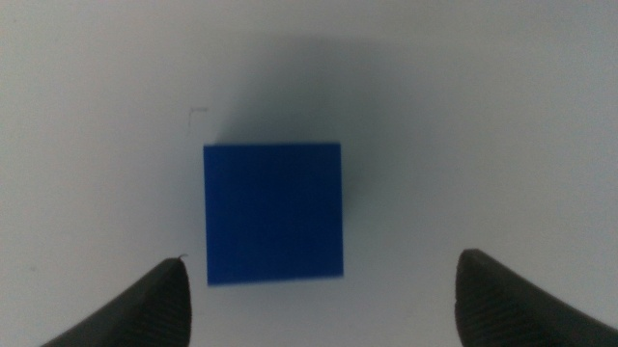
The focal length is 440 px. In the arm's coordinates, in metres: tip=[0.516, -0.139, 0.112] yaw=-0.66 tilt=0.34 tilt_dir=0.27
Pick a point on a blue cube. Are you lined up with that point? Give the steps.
Blue cube: at (273, 182)
Where the gripper would land: (287, 235)
Offset right in the image ≈ -0.004 m
Offset up in the image ≈ 0.022 m
Image right, in the arm's axes = (cos(yaw), sin(yaw)) = (cos(-0.66), sin(-0.66)) = (0.790, -0.613)
Image up, in the arm's axes = (-sin(yaw), cos(yaw)) = (0.613, 0.790)
Move = offset right × image right + offset up × image up = -0.004 × (0.790, -0.613) + 0.022 × (0.613, 0.790) = (0.010, 0.020) m
New position = tip + move = (0.516, -0.139) + (0.010, 0.020) = (0.526, -0.119) m
Distance to move = √(0.010² + 0.020²) = 0.022 m
Lined up (within 0.02 m)? 0.022 ≥ 0.02, so no
